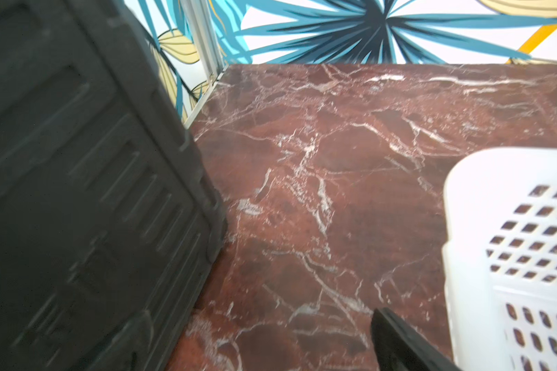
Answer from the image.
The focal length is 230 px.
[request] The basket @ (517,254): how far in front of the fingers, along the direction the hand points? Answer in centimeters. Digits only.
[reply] 6.0
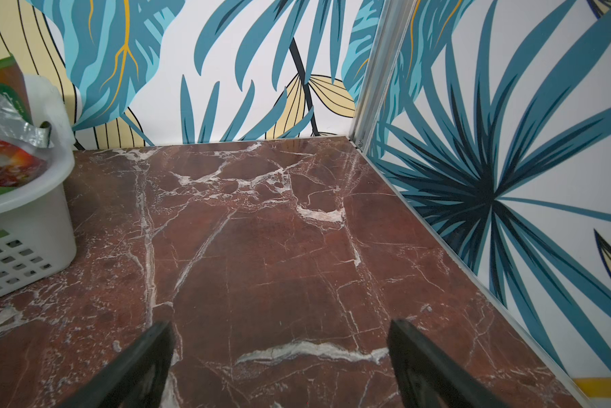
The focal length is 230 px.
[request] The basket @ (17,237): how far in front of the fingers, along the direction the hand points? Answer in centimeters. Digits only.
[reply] 7.3
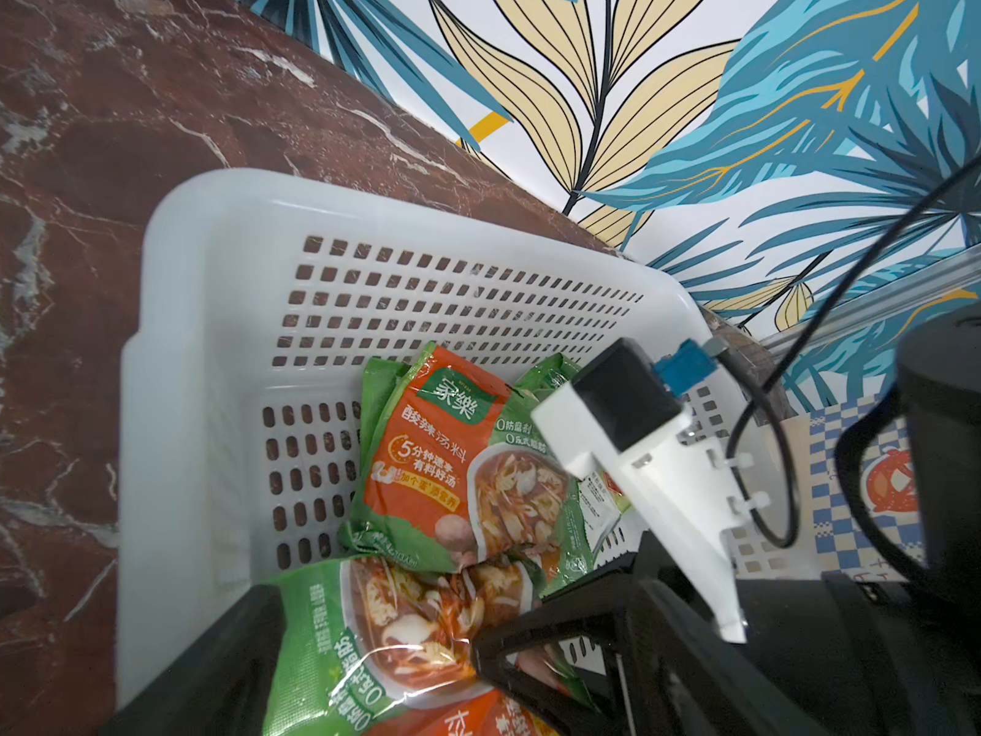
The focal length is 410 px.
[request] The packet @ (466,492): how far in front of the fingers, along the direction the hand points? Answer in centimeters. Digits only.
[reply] 10.1
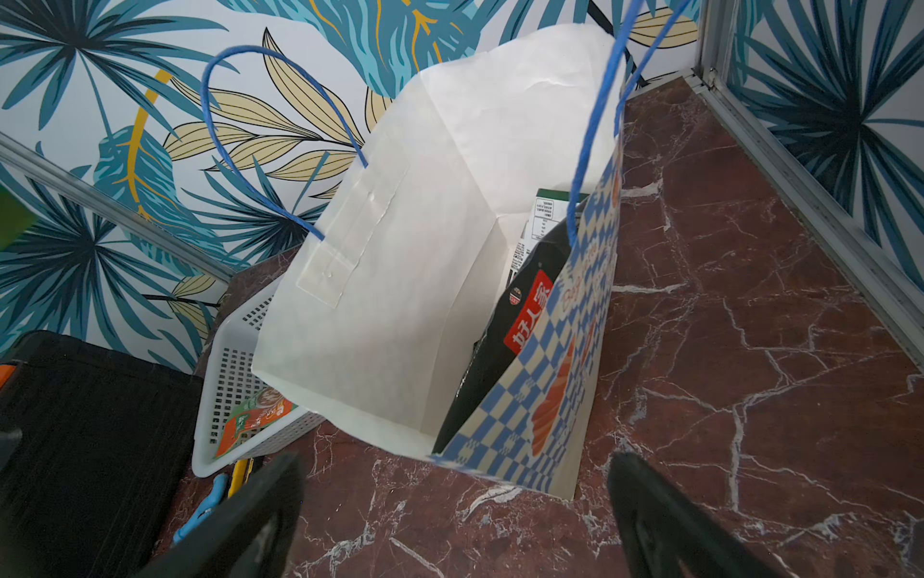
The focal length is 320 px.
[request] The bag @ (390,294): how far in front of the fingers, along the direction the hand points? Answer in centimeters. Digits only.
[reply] 23.0
